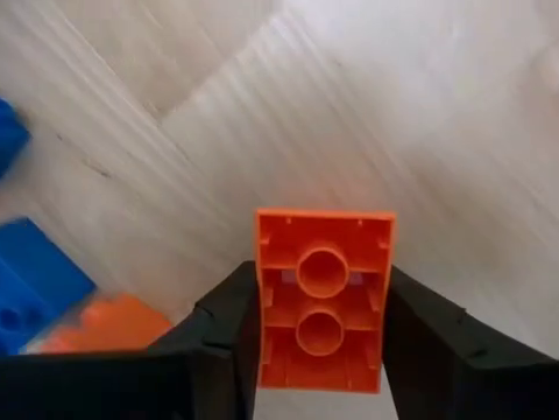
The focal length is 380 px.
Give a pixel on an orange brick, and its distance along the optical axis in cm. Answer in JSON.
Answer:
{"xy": [322, 296], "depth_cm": 8.3}

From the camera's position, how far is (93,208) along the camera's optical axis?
0.396 ft

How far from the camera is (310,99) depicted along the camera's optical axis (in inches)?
4.16

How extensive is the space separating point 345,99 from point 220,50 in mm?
37

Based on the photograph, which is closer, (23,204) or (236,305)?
(236,305)

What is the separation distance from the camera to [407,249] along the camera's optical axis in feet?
0.37

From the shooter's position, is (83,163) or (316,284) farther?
(83,163)

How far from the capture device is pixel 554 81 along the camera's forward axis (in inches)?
3.85

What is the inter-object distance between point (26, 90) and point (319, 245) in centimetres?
10.0

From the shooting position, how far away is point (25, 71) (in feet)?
0.37

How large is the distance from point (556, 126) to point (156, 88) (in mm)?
112

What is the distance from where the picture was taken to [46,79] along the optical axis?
112mm

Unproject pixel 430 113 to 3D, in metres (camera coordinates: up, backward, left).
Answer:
(0.027, -0.103, -0.042)

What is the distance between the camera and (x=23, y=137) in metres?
0.11

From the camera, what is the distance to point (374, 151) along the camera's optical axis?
107 millimetres

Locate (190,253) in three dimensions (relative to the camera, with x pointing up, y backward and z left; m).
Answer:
(-0.014, -0.121, 0.028)

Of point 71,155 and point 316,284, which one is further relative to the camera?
point 71,155

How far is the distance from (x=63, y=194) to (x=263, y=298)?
0.08m
